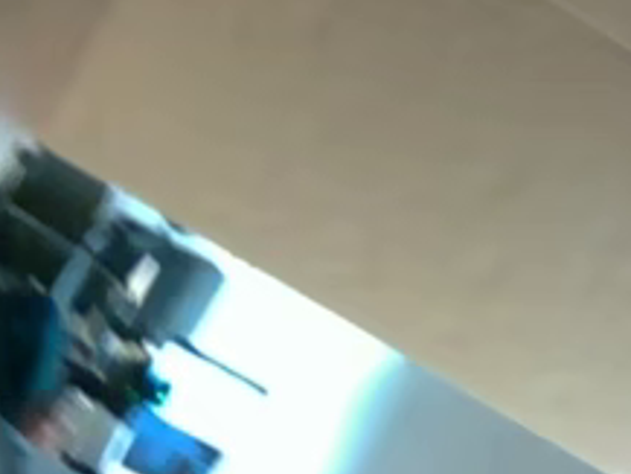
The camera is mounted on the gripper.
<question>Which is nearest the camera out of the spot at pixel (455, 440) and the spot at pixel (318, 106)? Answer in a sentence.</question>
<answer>The spot at pixel (318, 106) is closest.</answer>
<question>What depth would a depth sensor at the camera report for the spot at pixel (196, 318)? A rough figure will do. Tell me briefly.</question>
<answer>3.3 m, roughly.</answer>
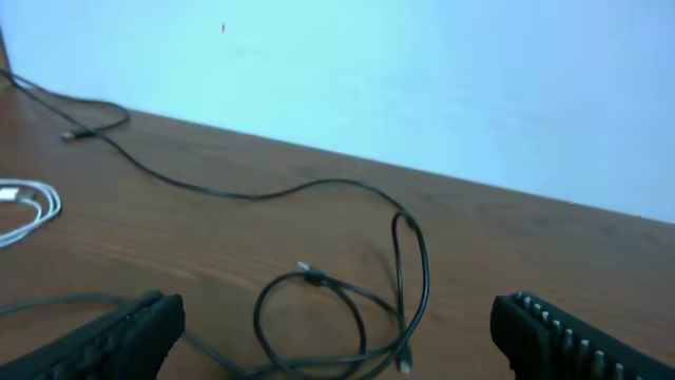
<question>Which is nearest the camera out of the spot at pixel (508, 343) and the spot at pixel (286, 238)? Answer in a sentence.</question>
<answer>The spot at pixel (508, 343) is closest.</answer>
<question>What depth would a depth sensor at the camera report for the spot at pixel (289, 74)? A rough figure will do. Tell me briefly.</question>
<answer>0.6 m, roughly.</answer>
